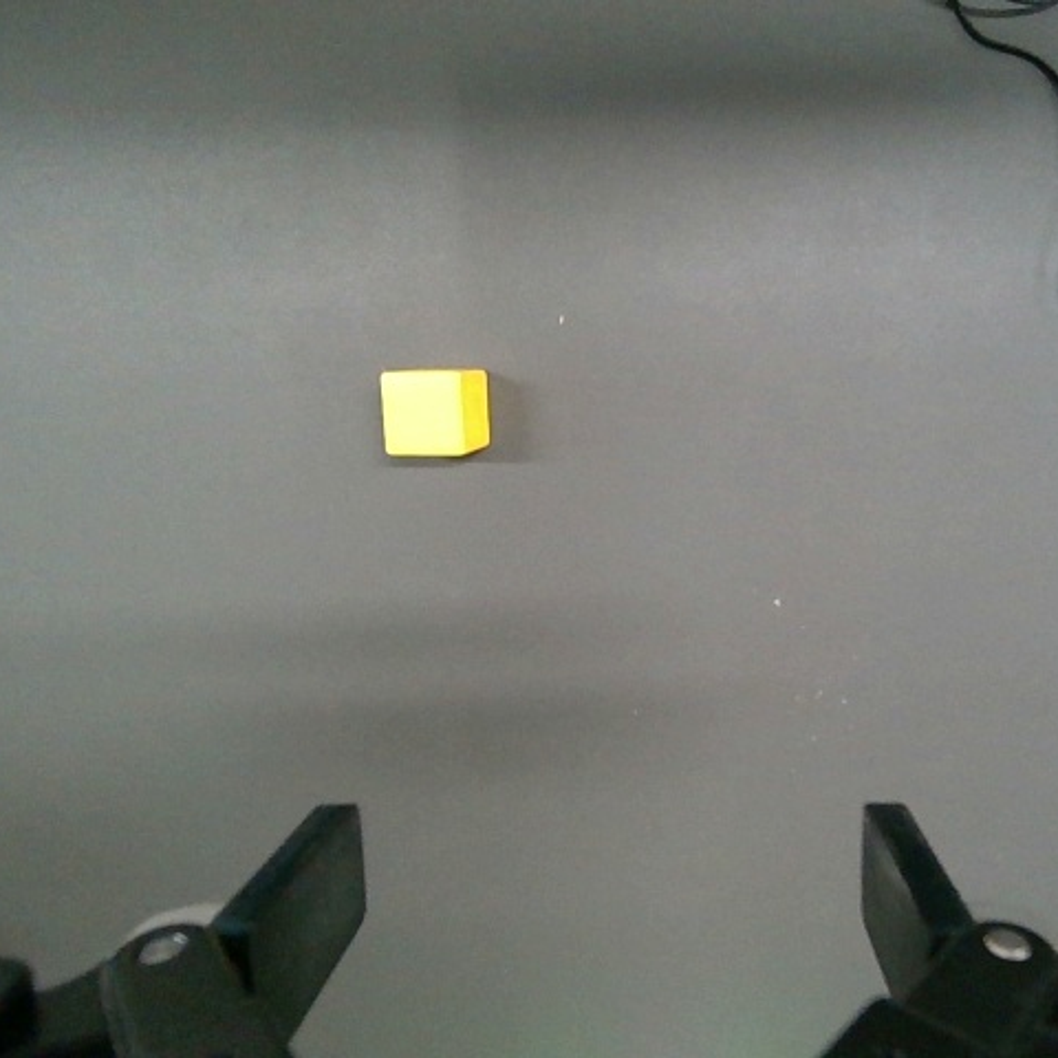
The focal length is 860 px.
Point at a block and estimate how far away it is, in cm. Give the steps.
Location: (433, 413)
Opposite edges: (382, 413), (490, 413)
Size in pixels = 490 - 382 = 108 px
True size ≈ 6.7 cm
Distance = focal length * true size / size in pixels = 860 * 6.7 / 108 = 53.4 cm
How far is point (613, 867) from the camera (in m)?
0.618
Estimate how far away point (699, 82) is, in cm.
51.8
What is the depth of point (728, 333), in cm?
54.6
